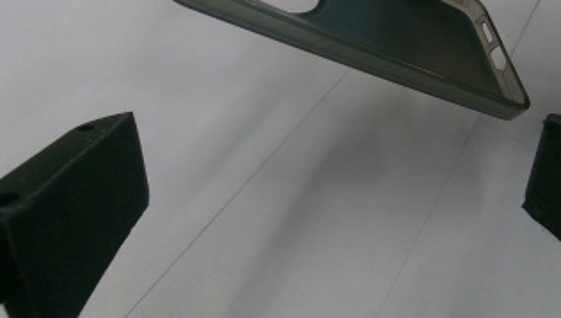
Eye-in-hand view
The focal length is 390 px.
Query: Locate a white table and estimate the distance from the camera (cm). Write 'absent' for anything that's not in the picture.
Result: (x=309, y=247), 19 cm
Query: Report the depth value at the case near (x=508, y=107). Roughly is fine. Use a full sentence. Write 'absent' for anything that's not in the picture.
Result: Looking through the camera, the case near (x=508, y=107) is about 16 cm away.
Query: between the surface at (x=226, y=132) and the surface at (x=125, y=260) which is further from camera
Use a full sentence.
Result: Of the pair the surface at (x=226, y=132) and the surface at (x=125, y=260), the one farther out is the surface at (x=226, y=132).
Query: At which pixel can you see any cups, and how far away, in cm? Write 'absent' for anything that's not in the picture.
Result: absent
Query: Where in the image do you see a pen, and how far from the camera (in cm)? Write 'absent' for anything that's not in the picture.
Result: absent
